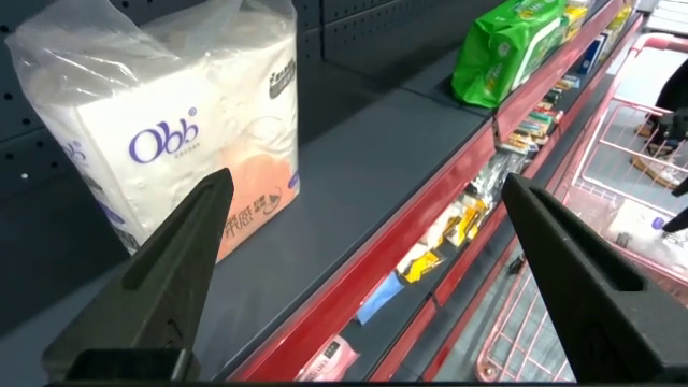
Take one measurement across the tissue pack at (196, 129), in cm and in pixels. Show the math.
Actual span: about 15.9 cm
Edges: (48, 129), (296, 129)
Apparent span = 296 - 48 = 248 px
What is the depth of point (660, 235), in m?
0.529
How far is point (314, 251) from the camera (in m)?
0.319
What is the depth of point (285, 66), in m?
0.252
